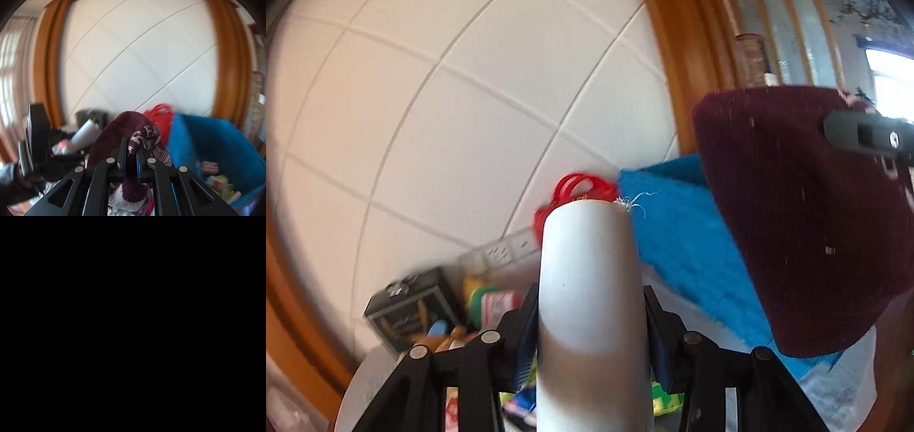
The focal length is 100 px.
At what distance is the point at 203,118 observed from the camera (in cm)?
53.6

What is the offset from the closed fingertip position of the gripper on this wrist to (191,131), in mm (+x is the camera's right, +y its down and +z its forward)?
(392, 80, 447)

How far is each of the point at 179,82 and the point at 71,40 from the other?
1079 mm

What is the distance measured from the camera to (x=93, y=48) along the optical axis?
71.0 cm

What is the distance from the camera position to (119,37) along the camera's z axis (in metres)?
0.651

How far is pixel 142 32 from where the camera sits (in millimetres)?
614

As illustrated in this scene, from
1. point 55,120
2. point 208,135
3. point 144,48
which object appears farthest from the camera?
point 55,120

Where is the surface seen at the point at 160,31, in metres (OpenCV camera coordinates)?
(0.229, -0.637, 0.585)

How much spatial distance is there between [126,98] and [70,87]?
1.904 feet

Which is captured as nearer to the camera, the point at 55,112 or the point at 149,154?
the point at 149,154

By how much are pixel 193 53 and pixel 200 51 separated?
7.7cm

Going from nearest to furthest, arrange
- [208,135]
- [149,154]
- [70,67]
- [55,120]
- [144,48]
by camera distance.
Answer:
[149,154] < [208,135] < [144,48] < [70,67] < [55,120]

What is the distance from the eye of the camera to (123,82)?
30.80 inches

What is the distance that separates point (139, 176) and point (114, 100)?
80.9 centimetres

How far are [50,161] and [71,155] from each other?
4.4 centimetres

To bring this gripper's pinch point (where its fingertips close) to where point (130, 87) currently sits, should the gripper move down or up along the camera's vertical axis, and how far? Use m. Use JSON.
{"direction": "up", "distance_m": 0.237}

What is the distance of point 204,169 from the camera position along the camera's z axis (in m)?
0.408

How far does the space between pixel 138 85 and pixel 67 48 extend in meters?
0.829

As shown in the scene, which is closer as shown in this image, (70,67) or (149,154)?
(149,154)

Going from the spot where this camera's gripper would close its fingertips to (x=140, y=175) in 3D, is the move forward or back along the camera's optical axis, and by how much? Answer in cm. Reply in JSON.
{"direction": "back", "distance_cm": 6.4}

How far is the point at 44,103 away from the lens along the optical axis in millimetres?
809

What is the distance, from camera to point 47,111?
83.6 cm

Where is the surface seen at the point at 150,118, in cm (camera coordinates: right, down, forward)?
(13.2, 3.3, 68.8)

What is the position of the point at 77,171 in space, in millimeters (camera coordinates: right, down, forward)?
(-41, 44, 60)

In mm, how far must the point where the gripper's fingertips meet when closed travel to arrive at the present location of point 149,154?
43

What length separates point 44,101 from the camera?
2.623 feet

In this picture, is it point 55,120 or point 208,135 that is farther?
point 55,120
